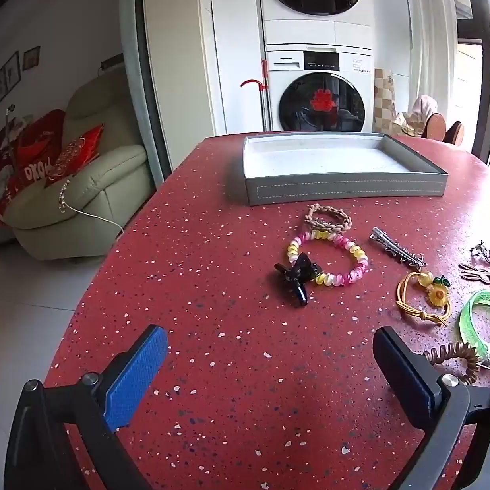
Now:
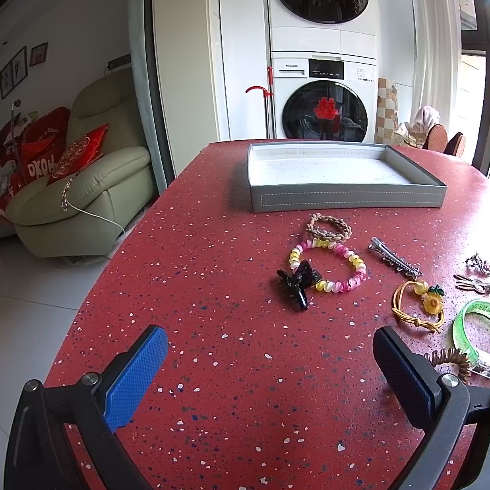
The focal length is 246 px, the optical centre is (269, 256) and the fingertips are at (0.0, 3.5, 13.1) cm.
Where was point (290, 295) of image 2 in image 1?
[289, 290]
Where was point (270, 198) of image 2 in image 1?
[266, 190]
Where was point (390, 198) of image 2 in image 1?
[391, 186]
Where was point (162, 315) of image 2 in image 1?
[157, 315]
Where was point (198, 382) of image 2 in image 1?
[195, 384]
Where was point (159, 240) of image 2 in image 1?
[154, 237]
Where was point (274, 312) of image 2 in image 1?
[272, 309]
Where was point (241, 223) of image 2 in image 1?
[237, 217]
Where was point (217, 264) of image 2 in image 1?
[213, 260]
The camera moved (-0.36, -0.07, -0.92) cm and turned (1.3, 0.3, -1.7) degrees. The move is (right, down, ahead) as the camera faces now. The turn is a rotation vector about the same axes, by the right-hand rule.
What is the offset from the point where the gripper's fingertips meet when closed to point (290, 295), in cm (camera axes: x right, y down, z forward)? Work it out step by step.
Match in image 1: (289, 290)
Lens distortion: small
Corrected for the turn = (289, 290) rotated by (-1.3, -0.3, 1.7) degrees = (287, 296)
Parallax in x = 287 − 290 = -3 px, too small to triangulate
Depth ≈ 20.1 cm
Right of the camera = (x − centre x) × depth ÷ focal length = (290 − 269) × 20.1 ÷ 246 = 1.7 cm
Down from the camera = (y − centre y) × depth ÷ focal length = (295 − 256) × 20.1 ÷ 246 = 3.2 cm
From the fingertips = (right, down, depth) − fingertips = (1.7, 3.2, 20.1) − (0.0, 3.5, 13.1) = (1.7, -0.3, 7.0) cm
Is that point where the fingertips would close? no
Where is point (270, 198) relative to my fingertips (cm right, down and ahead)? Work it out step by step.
Match in image 1: (266, 190)
Lens distortion: small
Corrected for the turn = (266, 190) rotated by (-1.3, -0.3, 1.7) degrees = (267, 196)
Parallax in x = 267 − 270 = -3 px, too small to triangulate
Depth ≈ 28.9 cm
Right of the camera = (x − centre x) × depth ÷ focal length = (270 − 269) × 28.9 ÷ 246 = 0.1 cm
Down from the camera = (y − centre y) × depth ÷ focal length = (198 − 256) × 28.9 ÷ 246 = -6.8 cm
From the fingertips = (right, down, depth) − fingertips = (0.1, -6.8, 28.9) − (0.0, 3.5, 13.1) = (0.1, -10.3, 15.8) cm
Is that point where the fingertips would close? no
